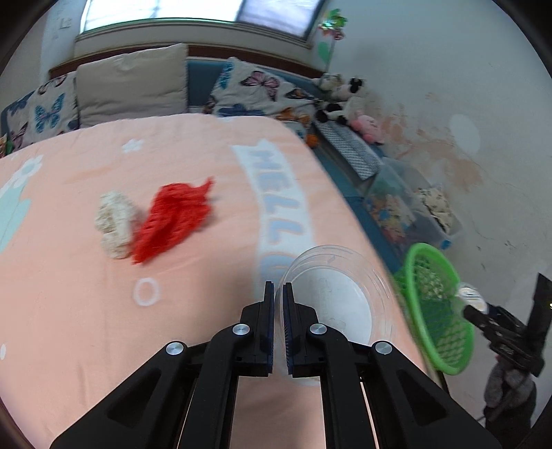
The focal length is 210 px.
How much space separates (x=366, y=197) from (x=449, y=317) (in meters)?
0.659

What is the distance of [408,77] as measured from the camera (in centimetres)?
74.4

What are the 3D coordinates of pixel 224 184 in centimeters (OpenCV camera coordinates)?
(-7.0, -6.9, 28.2)

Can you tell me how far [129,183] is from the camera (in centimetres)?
23.0

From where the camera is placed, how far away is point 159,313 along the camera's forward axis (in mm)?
157

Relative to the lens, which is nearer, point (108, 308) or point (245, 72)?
point (108, 308)

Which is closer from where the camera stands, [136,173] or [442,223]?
[136,173]

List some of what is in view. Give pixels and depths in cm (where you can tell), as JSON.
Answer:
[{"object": "crumpled beige wad", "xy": [116, 225], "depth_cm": 14.8}, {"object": "red net bag", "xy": [173, 218]}, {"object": "clear plastic cup", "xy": [340, 294]}, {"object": "bed", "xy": [86, 311]}]

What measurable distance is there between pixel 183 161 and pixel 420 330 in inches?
16.68

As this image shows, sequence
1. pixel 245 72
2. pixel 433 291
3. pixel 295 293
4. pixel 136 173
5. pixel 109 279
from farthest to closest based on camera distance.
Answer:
pixel 245 72
pixel 433 291
pixel 136 173
pixel 109 279
pixel 295 293

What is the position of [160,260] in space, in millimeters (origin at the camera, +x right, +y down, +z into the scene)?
(-114, 26, 187)

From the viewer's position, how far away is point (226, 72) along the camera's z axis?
812 mm

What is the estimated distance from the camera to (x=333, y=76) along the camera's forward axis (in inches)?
40.66

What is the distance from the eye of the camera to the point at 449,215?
2.132 ft

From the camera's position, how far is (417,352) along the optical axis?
202 millimetres

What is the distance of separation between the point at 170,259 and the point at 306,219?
182 mm

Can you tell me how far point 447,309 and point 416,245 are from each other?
211mm

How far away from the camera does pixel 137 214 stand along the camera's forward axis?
0.544 ft
